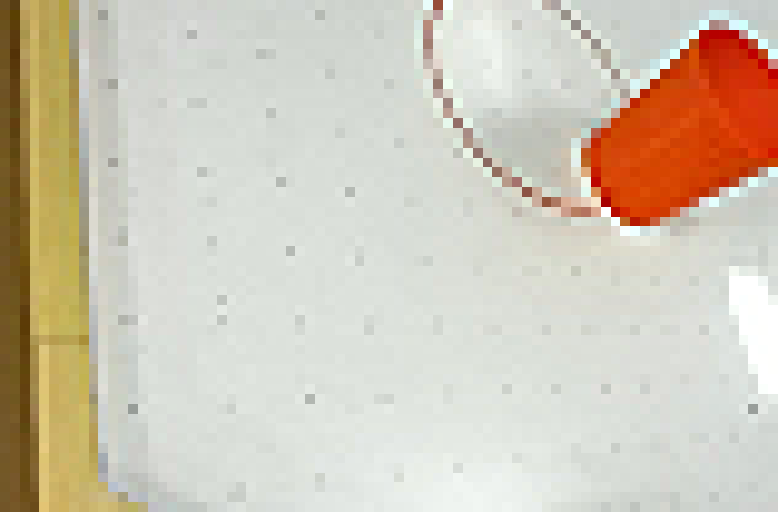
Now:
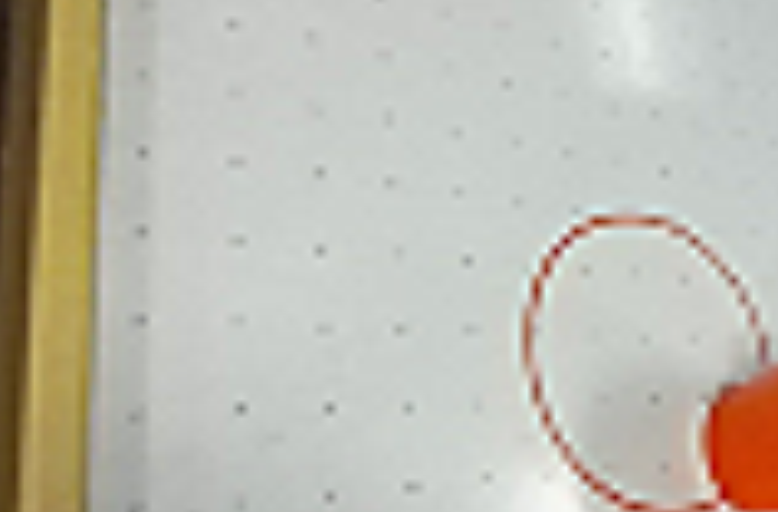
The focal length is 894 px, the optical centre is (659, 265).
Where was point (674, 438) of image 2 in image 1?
[558, 151]
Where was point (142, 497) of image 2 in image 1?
[113, 75]
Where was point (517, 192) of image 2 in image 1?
out of view
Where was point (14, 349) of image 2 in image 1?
out of view
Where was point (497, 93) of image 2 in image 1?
out of view
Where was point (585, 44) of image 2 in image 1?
out of view
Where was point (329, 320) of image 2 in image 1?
out of view
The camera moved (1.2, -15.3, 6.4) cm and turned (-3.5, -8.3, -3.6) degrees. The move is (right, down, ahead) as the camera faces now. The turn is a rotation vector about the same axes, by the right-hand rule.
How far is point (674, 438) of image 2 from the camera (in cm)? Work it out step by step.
Same point in image 1: (558, 151)
Lens distortion: small
With the camera's turn undone = (558, 151) rotated by (3.5, 8.3, 3.6) degrees = (697, 94)
Shift in y = 94 - 438 = -344 px
Pixels from centre = 94 - 265 = -171 px
Depth = (focal length * move down - pixels from centre * move ahead) / shift = (894 * (-15.3) - (-171) * 6.4) / (-344) = (-13678.2 - (-1094.4)) / (-344) = -12583.8 / (-344) = 36.6 cm
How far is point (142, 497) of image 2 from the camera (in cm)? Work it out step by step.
Same point in image 1: (113, 75)
Lens distortion: small
With the camera's turn undone = (113, 75) rotated by (3.5, 8.3, 3.6) degrees = (284, 5)
Shift in y = 5 - 497 = -492 px
Pixels from centre = 5 - 265 = -260 px
Depth = (focal length * move down - pixels from centre * move ahead) / shift = (894 * (-15.3) - (-260) * 6.4) / (-492) = (-13678.2 - (-1664)) / (-492) = -12014.2 / (-492) = 24.4 cm
